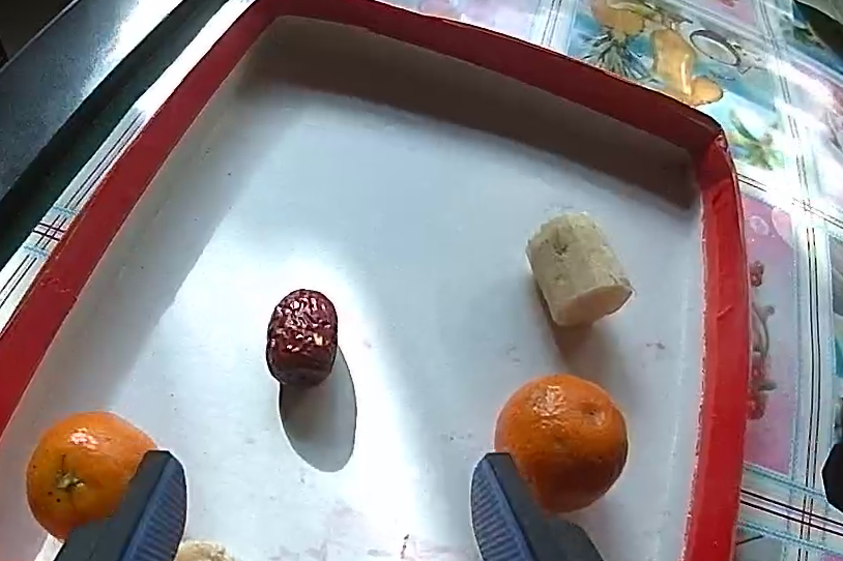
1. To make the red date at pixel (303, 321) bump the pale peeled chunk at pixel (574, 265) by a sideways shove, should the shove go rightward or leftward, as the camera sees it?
rightward
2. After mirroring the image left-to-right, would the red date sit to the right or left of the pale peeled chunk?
right
